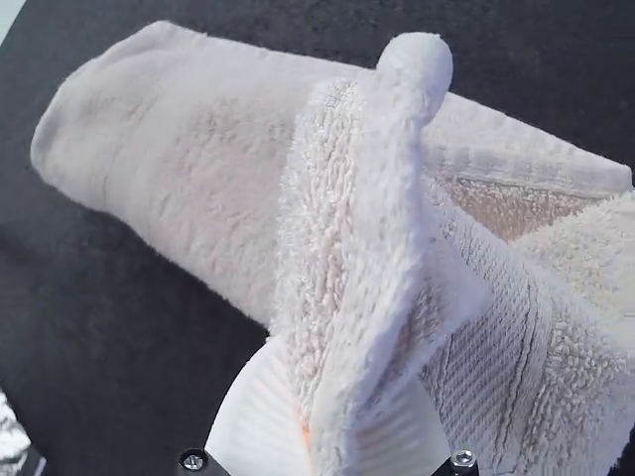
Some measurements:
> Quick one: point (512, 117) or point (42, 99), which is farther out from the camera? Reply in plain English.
Checking point (42, 99) against point (512, 117), the farther from the camera turns out to be point (42, 99).
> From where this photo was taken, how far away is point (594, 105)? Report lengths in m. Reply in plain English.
Measured from the camera, point (594, 105) is 0.18 meters away.
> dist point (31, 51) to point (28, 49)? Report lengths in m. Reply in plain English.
The Euclidean distance from point (31, 51) to point (28, 49) measures 0.01 meters.
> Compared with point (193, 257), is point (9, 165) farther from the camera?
yes
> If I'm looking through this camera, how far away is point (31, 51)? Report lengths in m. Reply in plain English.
Looking through the camera, point (31, 51) is about 0.38 meters away.
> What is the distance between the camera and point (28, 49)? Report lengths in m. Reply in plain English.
From the lens, point (28, 49) is about 0.38 meters away.
